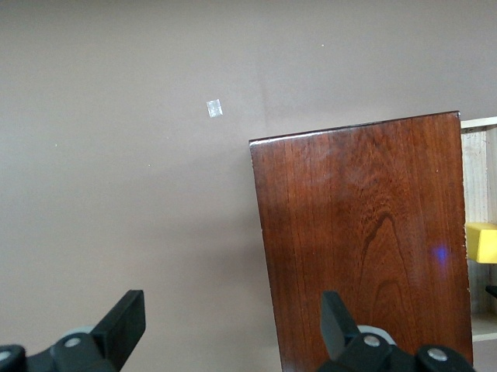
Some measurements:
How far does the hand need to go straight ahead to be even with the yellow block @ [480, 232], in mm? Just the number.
256
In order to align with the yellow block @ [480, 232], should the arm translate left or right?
right
